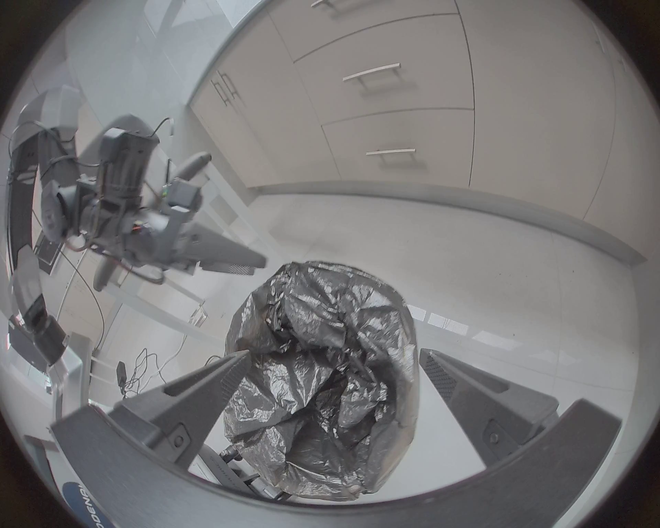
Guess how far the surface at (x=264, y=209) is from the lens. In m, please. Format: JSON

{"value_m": 1.021}

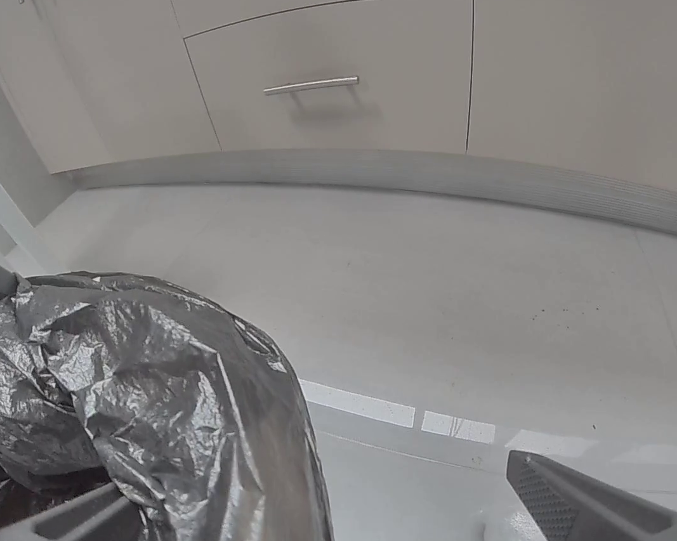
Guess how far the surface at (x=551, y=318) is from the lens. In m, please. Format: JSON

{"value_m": 0.365}

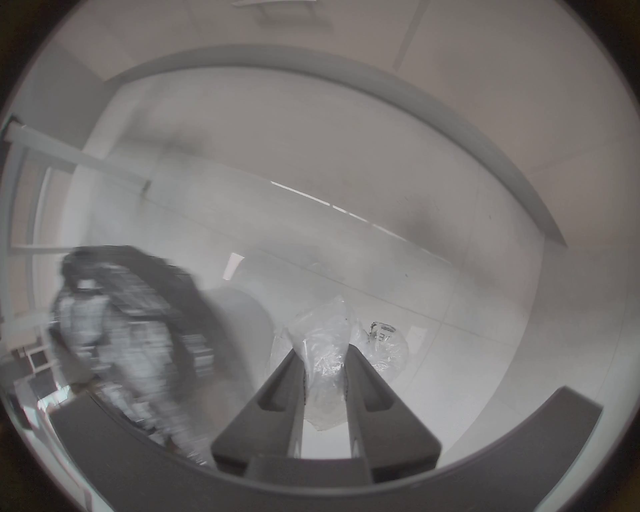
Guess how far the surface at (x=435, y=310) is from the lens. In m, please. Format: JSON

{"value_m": 0.330}

